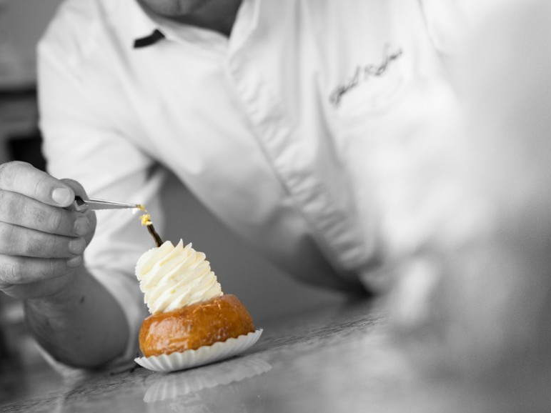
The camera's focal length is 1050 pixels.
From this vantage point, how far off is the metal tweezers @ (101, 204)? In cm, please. 75.8 centimeters
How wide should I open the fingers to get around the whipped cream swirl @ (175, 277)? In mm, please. 57 millimeters
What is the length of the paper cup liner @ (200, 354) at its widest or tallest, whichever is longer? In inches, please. 3.2 inches
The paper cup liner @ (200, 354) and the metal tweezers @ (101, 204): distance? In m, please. 0.153 meters
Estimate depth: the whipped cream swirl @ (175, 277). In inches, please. 27.3 inches
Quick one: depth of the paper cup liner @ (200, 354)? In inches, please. 26.3 inches
